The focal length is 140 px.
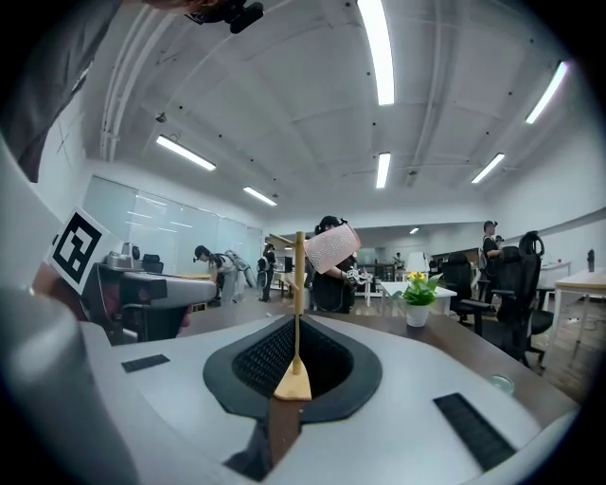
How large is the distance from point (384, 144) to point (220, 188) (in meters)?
4.49

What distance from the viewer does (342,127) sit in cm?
237.6

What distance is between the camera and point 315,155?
3.29 m

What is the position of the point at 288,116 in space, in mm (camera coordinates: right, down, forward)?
(-228, -2412, 2192)

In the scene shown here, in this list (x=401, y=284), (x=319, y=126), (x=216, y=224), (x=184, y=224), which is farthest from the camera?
(x=216, y=224)

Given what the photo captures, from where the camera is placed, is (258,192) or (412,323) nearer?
(412,323)

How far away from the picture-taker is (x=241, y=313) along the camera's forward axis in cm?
70.2

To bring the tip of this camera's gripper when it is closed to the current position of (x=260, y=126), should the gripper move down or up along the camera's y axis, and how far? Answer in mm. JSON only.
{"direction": "up", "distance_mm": 2437}

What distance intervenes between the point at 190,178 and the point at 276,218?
10.562 ft

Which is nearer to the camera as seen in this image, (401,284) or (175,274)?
(401,284)

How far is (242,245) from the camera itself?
178.04 inches

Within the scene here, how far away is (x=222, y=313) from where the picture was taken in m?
0.67

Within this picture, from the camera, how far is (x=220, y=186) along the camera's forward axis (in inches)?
148.77

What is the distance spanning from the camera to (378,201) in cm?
411.5

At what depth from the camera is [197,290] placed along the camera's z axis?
0.453 ft

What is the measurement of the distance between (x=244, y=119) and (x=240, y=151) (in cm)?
93.1

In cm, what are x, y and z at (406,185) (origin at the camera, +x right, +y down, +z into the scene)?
(325.8, -178.2, 363.9)

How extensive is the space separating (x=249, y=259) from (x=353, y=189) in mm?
4176

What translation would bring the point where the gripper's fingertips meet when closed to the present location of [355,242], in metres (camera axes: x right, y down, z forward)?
(0.113, -0.054, 0.160)

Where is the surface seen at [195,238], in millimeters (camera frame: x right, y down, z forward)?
(-2585, -125, 3088)

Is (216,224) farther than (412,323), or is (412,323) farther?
(216,224)

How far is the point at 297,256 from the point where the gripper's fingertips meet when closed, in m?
0.20

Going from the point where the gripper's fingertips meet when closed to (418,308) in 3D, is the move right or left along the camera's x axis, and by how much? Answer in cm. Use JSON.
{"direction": "right", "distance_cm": 47.7}

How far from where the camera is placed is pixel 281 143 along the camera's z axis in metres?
2.90

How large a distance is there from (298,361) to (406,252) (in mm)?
5992

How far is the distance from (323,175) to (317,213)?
131.1cm

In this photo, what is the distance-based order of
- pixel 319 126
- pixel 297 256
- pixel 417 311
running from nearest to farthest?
pixel 297 256
pixel 417 311
pixel 319 126
